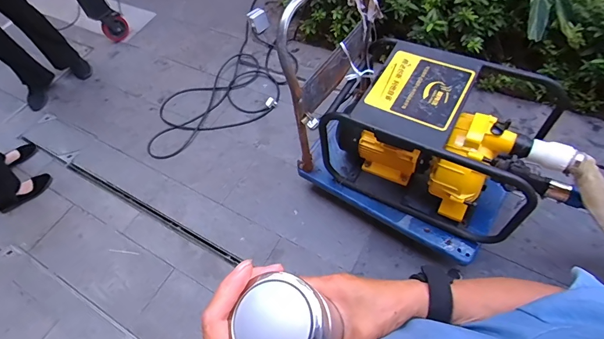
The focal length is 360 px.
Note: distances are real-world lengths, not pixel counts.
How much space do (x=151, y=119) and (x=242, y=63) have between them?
53.6 cm

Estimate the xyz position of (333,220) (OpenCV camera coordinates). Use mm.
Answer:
(120, 198, 1373)

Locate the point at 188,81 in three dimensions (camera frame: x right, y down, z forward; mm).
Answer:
(-589, -457, 1839)

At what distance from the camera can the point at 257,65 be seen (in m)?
1.815

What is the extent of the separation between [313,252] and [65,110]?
4.987 ft

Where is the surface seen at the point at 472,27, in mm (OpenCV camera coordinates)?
(694, -579, 1442)

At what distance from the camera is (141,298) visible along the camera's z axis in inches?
51.00

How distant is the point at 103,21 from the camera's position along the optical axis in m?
1.951

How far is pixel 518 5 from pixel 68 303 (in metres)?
2.154

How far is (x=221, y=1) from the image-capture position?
6.951 ft

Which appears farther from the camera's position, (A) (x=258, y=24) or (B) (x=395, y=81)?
(A) (x=258, y=24)

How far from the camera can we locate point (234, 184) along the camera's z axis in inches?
58.71

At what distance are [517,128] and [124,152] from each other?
1.747 metres

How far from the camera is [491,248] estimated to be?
1240mm

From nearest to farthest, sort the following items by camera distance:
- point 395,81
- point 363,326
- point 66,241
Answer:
point 363,326 < point 395,81 < point 66,241

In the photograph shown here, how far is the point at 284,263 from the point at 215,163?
1.787ft

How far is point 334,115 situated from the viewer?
1014mm

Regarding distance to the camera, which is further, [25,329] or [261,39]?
[261,39]

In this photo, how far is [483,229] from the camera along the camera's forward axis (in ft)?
3.907

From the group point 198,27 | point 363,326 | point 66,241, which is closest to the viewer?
point 363,326

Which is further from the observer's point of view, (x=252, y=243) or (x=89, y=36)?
(x=89, y=36)

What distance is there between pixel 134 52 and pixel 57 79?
0.422 metres

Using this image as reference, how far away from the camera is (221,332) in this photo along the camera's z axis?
22.6 centimetres
